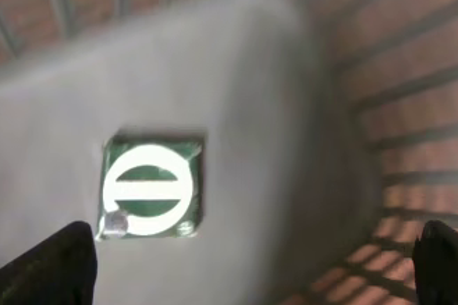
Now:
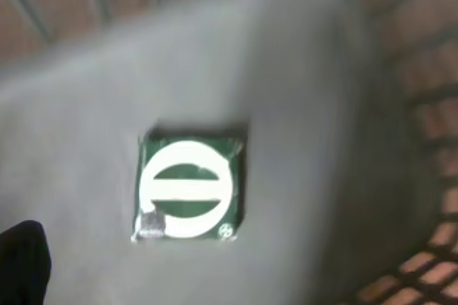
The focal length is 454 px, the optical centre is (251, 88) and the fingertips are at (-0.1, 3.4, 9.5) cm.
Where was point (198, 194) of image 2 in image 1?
[159, 194]
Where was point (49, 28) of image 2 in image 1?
[16, 41]
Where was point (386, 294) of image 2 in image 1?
[335, 283]
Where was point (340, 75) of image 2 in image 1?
[291, 83]
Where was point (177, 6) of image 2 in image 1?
[138, 21]
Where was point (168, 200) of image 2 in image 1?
[130, 200]
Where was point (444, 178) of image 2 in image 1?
[387, 176]
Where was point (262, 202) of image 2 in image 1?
[220, 201]
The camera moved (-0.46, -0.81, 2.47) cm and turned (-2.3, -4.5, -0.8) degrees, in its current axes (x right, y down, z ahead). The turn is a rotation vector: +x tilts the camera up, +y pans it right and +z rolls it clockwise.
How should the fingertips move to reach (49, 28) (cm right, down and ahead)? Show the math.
Same point in image 1: (16, 41)
Lens distortion: small
Without the rotation = (16, 41) rotated by (2.3, 4.5, 0.8) degrees = (59, 22)
Disparity in x = 59 − 49 = 10 px
Pixels from centre = 59 − 251 = -192 px
Depth = (focal length × move right − pixels from centre × move ahead) ÷ disparity = (454 × (-0.46) − (-192) × 2.47) ÷ 10 = (-208.84 − (-474.24)) ÷ 10 = 265.4 ÷ 10 = 26.5 cm
Right of the camera = (x − centre x) × depth ÷ focal length = (49 − 251) × 26.5 ÷ 454 = -11.8 cm
Down from the camera = (y − centre y) × depth ÷ focal length = (28 − 88) × 26.5 ÷ 454 = -3.5 cm
From the fingertips = (right, down, depth) − fingertips = (-11.8, -3.5, 26.5) − (-0.1, 3.4, 9.5) = (-11.7, -6.9, 17.0) cm
Would closing now pinch that exact spot? no
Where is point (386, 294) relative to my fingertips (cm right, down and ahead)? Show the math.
Same point in image 1: (335, 283)
Lens distortion: small
Without the rotation = (335, 283) rotated by (2.3, 4.5, 0.8) degrees = (368, 266)
Disparity in y = 266 − 294 = -28 px
Pixels from centre = 266 − 88 = 178 px
Depth = (focal length × move down − pixels from centre × move ahead) ÷ disparity = (454 × (-0.81) − 178 × 2.47) ÷ (-28) = (-367.74 − 439.66) ÷ (-28) = -807.4 ÷ (-28) = 28.8 cm
Right of the camera = (x − centre x) × depth ÷ focal length = (386 − 251) × 28.8 ÷ 454 = 8.6 cm
Down from the camera = (y − centre y) × depth ÷ focal length = (294 − 88) × 28.8 ÷ 454 = 13.1 cm
From the fingertips = (right, down, depth) − fingertips = (8.6, 13.1, 28.8) − (-0.1, 3.4, 9.5) = (8.7, 9.7, 19.3) cm
Would closing now pinch that exact spot? no
